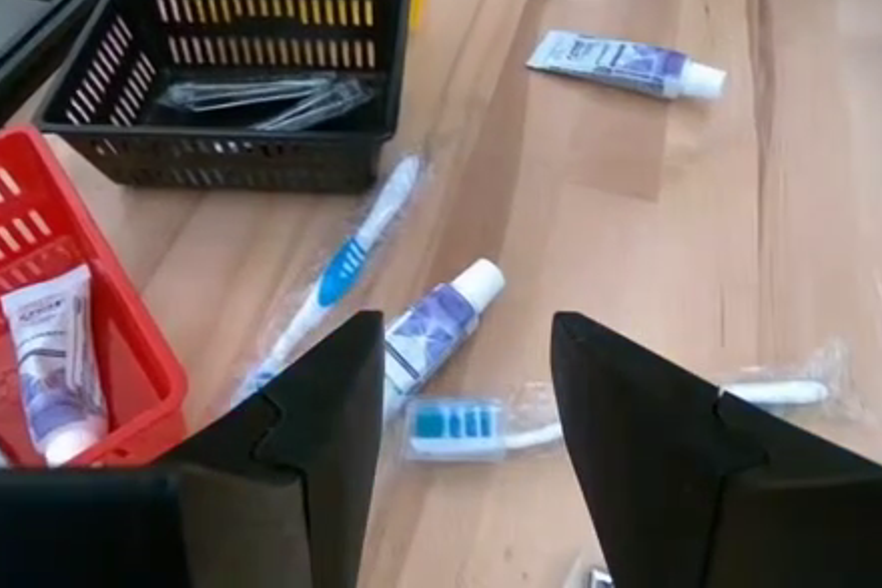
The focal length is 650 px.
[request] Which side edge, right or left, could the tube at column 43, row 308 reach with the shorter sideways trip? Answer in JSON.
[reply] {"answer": "left"}
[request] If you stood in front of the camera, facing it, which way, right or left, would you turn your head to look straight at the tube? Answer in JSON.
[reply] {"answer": "right"}
